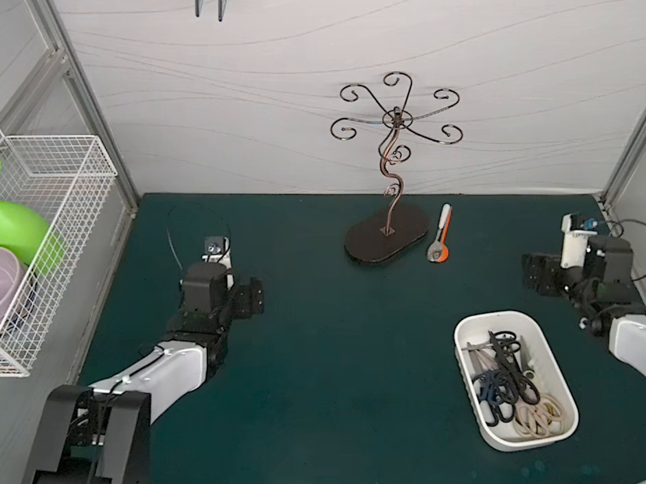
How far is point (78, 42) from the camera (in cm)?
95.9
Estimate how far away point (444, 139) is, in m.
0.876
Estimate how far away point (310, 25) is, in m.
0.941
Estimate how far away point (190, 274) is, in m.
0.722
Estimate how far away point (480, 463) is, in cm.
85.9
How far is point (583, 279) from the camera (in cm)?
74.9
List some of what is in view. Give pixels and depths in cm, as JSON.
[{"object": "green plastic goblet", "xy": [6, 224], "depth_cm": 64.6}, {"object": "white wire basket", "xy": [56, 180], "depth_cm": 82.2}, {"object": "dark metal jewelry stand", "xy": [396, 121], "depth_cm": 92.3}]
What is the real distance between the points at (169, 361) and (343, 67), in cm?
65.7
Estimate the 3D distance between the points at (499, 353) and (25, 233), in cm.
79.2
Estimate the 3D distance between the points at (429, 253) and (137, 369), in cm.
72.2
